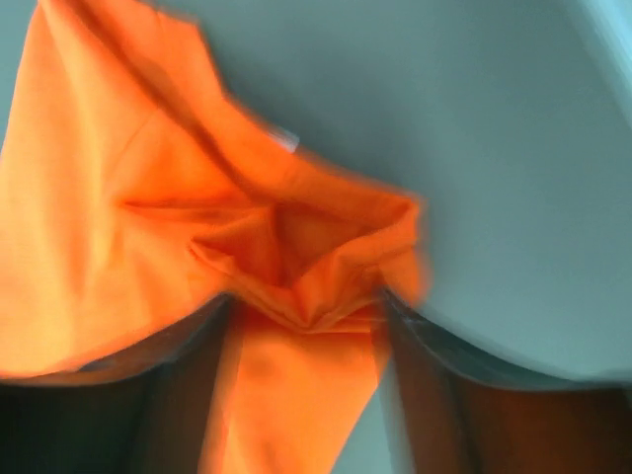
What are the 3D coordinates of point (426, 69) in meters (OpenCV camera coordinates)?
(0.041, -0.064, 0.144)

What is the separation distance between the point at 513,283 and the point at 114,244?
168mm

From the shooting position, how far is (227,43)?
160 millimetres

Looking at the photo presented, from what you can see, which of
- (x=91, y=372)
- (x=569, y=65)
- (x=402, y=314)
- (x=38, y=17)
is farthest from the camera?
(x=38, y=17)

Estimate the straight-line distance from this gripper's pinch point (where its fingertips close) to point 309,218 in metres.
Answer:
0.029

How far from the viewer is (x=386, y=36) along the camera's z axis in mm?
146

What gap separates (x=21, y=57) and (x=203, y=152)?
0.374 ft

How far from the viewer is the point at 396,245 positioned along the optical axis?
0.146m

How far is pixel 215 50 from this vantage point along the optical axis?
0.162m

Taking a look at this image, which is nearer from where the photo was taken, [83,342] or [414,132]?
[414,132]

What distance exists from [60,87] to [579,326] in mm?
238

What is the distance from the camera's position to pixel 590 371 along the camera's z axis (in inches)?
5.95

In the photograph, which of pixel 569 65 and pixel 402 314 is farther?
pixel 569 65

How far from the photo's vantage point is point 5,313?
0.196 m

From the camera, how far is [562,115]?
137mm

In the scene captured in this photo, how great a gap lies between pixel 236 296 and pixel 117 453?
0.282ft

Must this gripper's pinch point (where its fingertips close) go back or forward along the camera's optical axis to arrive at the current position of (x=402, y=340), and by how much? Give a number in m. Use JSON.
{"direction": "back", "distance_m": 0.048}

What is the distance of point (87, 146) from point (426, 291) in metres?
0.158

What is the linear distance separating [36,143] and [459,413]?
0.664ft

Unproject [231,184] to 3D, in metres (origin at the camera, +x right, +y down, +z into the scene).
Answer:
(-0.034, -0.023, 0.156)

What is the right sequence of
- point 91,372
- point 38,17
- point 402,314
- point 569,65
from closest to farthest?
point 91,372, point 402,314, point 569,65, point 38,17

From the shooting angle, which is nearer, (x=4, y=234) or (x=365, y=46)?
(x=365, y=46)

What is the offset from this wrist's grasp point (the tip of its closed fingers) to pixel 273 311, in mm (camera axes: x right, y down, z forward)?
(-13, 7, -2)

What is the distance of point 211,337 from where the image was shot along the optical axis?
0.100 metres

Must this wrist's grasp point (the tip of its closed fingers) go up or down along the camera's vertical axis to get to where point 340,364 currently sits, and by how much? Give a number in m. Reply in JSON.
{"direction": "down", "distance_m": 0.030}

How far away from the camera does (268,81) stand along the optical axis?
0.159 metres

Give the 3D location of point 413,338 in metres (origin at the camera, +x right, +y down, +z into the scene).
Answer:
(0.023, 0.024, 0.093)
